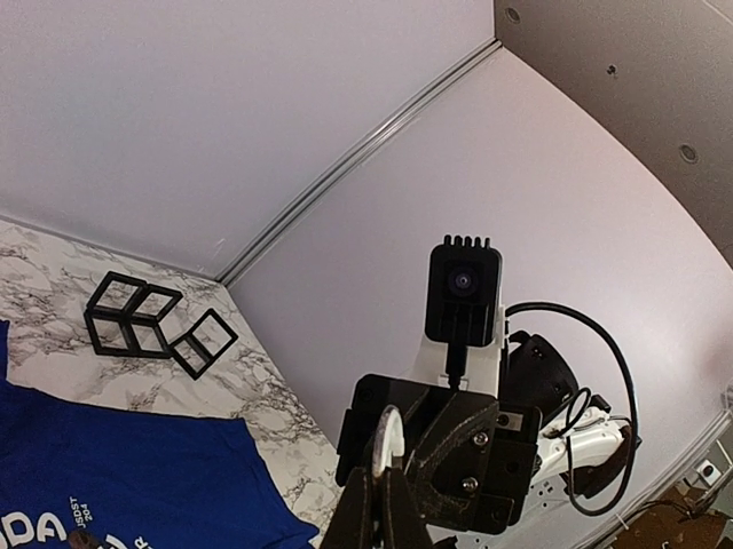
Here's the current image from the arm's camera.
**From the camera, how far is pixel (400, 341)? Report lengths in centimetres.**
80.5 cm

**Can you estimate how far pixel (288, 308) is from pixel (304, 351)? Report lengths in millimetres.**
110 mm

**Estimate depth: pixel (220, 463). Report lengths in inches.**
17.7 in

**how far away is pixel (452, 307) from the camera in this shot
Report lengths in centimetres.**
18.8 cm

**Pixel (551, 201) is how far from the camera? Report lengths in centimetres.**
76.7 cm

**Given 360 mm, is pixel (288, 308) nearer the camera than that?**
No

